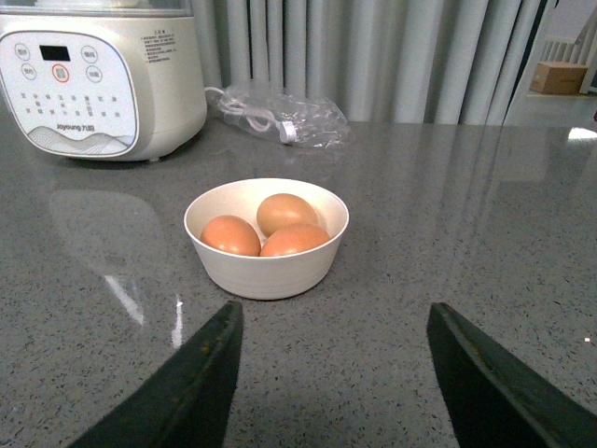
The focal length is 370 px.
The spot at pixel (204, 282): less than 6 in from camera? no
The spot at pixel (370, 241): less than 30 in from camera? yes
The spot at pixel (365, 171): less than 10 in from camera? no
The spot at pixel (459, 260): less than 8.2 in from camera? no
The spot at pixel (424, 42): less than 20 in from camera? no
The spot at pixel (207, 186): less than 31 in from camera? yes
